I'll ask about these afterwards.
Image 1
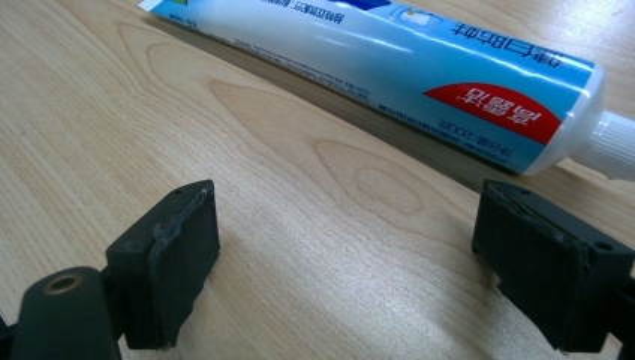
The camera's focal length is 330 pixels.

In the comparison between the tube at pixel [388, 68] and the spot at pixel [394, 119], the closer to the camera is the tube at pixel [388, 68].
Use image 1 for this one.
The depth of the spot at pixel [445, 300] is 9.5 centimetres.
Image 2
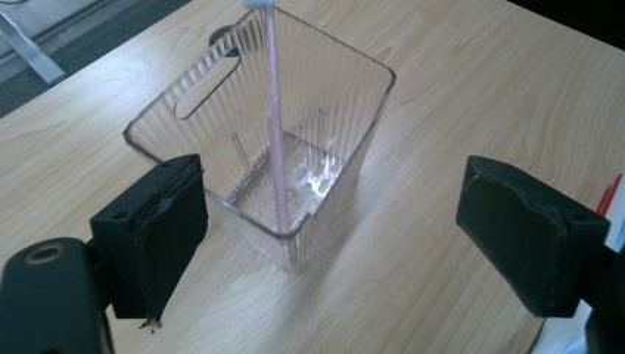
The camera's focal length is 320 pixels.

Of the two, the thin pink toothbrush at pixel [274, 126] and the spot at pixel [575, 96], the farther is the spot at pixel [575, 96].
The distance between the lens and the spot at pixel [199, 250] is 23.3 centimetres.
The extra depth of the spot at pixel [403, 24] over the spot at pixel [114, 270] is 28.0 centimetres.
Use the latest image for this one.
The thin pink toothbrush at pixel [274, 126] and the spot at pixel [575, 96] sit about 29.6 centimetres from each other.
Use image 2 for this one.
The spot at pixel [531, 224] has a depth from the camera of 7.0 centimetres.
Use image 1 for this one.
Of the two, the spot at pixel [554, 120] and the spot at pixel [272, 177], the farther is the spot at pixel [272, 177].
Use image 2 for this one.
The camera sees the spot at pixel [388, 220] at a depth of 24.4 centimetres.
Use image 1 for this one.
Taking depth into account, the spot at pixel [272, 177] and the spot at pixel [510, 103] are 7.9 centimetres apart.
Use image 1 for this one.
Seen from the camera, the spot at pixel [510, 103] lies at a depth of 9.5 centimetres.
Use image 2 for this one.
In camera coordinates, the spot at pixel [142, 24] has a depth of 121.9 centimetres.
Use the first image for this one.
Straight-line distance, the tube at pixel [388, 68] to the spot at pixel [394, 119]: 2.7 centimetres.
